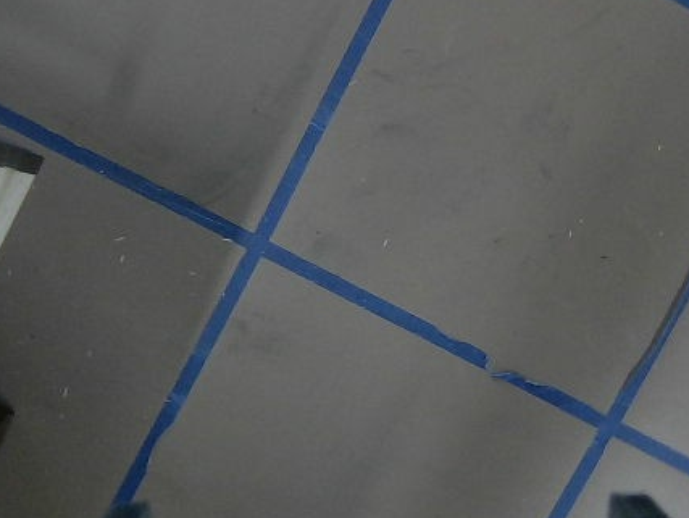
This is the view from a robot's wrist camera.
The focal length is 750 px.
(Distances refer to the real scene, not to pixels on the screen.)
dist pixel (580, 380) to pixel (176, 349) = 23.8 centimeters
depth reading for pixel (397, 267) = 43.6 centimeters
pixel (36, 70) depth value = 41.3 centimeters
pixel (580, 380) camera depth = 44.9 centimeters
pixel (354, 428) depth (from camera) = 44.6 centimeters
